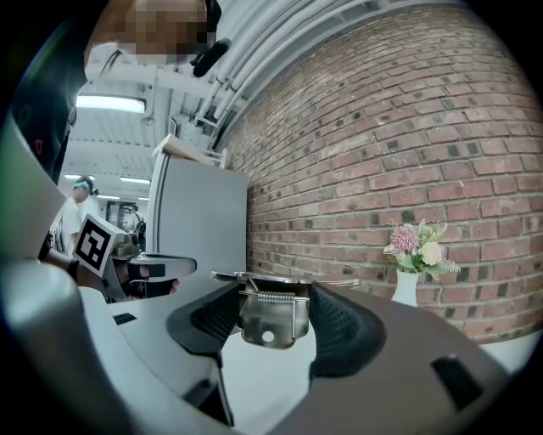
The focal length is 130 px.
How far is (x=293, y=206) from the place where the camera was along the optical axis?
0.64m

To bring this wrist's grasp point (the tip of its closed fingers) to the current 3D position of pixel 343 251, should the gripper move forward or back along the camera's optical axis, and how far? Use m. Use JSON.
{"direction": "forward", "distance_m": 0.330}

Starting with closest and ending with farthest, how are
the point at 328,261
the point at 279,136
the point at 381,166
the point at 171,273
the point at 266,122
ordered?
the point at 171,273
the point at 381,166
the point at 328,261
the point at 279,136
the point at 266,122

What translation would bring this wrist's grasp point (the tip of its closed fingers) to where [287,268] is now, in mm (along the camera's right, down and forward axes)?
(74, 213, 529)

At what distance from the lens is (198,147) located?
6.564 feet

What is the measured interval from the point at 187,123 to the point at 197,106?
33.4 cm

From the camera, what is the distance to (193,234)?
2.016ft

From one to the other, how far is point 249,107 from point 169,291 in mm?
1751

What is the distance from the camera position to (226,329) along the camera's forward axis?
0.224 ft

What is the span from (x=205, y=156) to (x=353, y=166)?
2.599 feet

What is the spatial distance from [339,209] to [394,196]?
0.639ft

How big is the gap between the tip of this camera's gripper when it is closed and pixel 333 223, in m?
0.44

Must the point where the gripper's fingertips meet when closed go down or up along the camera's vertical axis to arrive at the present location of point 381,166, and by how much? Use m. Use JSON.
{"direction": "up", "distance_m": 0.223}

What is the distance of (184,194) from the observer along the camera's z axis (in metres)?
0.59

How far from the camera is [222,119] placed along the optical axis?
139.4cm

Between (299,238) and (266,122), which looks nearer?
(299,238)

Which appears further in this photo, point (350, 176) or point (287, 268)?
point (287, 268)

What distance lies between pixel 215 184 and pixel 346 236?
0.72 m

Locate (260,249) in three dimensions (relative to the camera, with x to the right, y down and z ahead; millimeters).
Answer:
(-92, 210, 820)

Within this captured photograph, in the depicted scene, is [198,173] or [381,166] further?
[198,173]

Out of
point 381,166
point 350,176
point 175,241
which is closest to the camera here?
point 381,166

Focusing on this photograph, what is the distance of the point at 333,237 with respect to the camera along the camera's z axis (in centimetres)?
47.3

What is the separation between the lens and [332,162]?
48.9 cm

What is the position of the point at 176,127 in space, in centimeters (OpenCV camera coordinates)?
(-150.7, -138.3, 148.0)

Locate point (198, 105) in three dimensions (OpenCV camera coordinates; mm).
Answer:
(-1174, -1718, 1449)

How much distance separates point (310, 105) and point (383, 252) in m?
0.79

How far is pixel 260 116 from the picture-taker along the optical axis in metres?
0.98
